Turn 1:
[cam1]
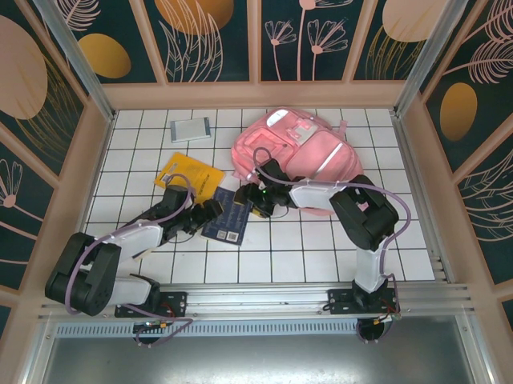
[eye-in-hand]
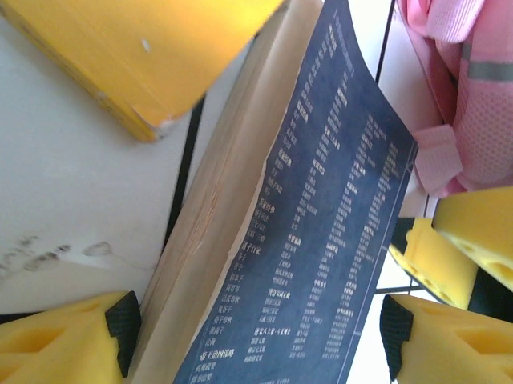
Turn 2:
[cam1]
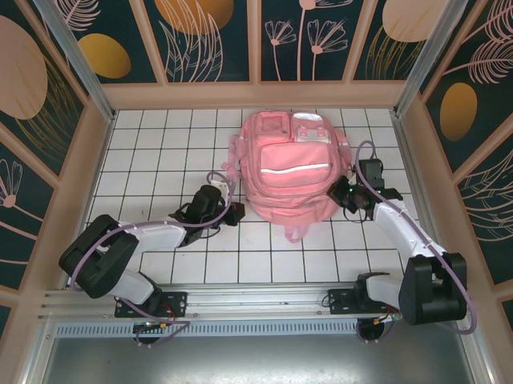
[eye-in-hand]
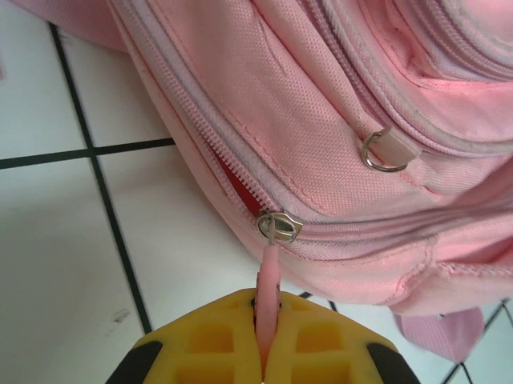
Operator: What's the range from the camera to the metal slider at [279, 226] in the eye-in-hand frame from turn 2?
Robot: ~10.6 cm
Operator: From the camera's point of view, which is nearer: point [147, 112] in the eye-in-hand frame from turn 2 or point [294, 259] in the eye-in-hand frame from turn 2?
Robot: point [294, 259] in the eye-in-hand frame from turn 2
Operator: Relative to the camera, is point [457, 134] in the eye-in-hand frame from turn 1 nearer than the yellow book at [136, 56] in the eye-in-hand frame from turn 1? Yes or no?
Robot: no
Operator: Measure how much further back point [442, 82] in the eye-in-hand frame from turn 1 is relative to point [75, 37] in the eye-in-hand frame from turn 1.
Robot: ~14.7 cm
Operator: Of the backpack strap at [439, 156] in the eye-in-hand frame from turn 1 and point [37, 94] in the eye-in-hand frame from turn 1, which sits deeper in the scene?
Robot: the backpack strap at [439, 156] in the eye-in-hand frame from turn 1
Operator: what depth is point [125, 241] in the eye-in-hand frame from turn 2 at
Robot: ~13.4 cm
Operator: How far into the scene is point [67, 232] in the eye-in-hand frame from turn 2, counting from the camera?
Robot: ~12.4 cm
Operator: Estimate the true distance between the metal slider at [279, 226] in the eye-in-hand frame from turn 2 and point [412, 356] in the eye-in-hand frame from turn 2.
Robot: ~17.0 cm
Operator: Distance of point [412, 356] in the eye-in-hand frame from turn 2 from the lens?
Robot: ~20.7 cm
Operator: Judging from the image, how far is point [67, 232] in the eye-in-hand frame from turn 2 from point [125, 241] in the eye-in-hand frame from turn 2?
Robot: ~2.2 cm
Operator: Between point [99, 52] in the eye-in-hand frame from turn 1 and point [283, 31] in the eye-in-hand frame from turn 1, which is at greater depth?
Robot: point [283, 31] in the eye-in-hand frame from turn 1
